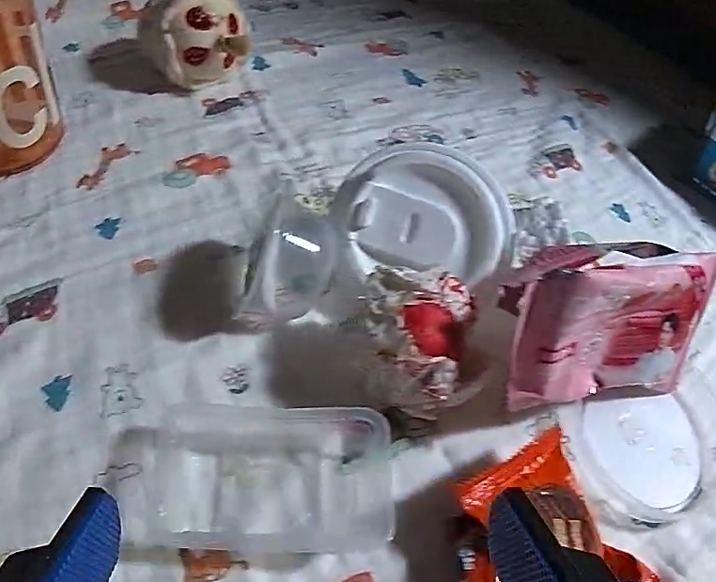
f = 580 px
**Question:** how far is it the spot at pixel (348,119) to the spot at pixel (368,511)
Give it in cm.
**Answer:** approx. 29.3 centimetres

**Question:** How far does the camera sit from the spot at pixel (159,543)? Give it in cm.
**Answer:** approx. 20.3 centimetres

**Question:** I need the depth offset of the spot at pixel (695,118) relative to the spot at pixel (368,511), please. Give it in cm.
**Answer:** approx. 29.9 centimetres

**Question:** Depth to the spot at pixel (341,49), please. Give it in cm.
**Answer:** approx. 50.4 centimetres

**Question:** how far away is the spot at pixel (625,366) from the camera in this shot
Give it in cm.
**Answer:** approx. 25.4 centimetres

